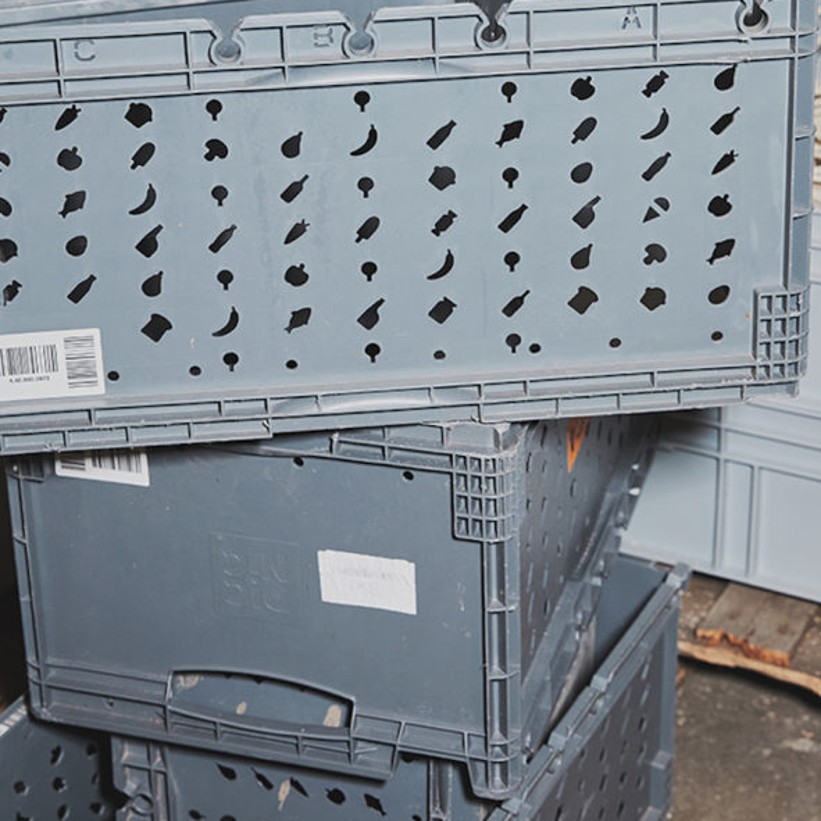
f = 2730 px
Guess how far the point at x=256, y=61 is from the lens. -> 1.80m or so.
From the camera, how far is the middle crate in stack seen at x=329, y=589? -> Depth: 2.02m.
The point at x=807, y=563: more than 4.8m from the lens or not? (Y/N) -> N.
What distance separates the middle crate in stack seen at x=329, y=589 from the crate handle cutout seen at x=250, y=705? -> The distance is about 0.13m.
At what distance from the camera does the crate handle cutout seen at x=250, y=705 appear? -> 2.08m, roughly.
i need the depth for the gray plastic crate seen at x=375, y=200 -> Close to 1.84m.
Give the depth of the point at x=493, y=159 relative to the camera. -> The camera is 1.83m from the point at x=493, y=159.
